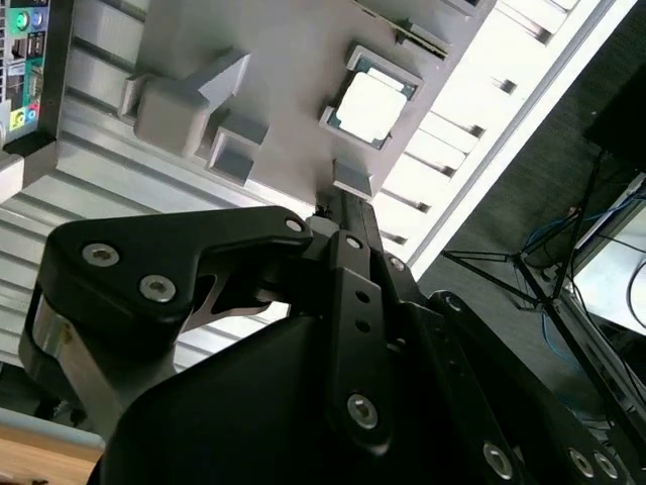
Of the spot at pixel [529, 64] and the spot at pixel [462, 410], the lower depth value goes to the spot at pixel [462, 410].
Of the two, the spot at pixel [622, 376] and the spot at pixel [457, 274], the farther is the spot at pixel [457, 274].
The spot at pixel [575, 392] lies at roughly 176.0cm from the camera.
The estimated depth of the spot at pixel [294, 379] from the camera is 7.1cm.
From where the picture was taken, the spot at pixel [34, 316] is about 8.1cm away.
